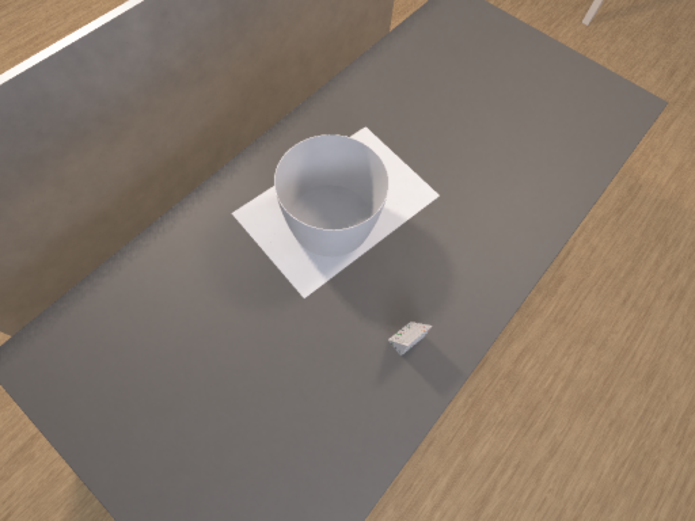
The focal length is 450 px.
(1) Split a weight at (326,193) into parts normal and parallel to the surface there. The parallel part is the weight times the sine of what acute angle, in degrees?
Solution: 1
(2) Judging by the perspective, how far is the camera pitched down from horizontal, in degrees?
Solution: 65
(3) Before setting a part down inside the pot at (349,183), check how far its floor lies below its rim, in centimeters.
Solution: 15.6
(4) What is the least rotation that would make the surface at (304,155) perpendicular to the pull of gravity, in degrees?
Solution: 85
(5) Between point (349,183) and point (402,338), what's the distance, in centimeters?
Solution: 39.1
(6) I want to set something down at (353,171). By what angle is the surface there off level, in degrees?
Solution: 81
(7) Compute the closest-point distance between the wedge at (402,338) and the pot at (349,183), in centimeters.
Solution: 19.9
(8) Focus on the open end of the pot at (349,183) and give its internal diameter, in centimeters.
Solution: 22.7
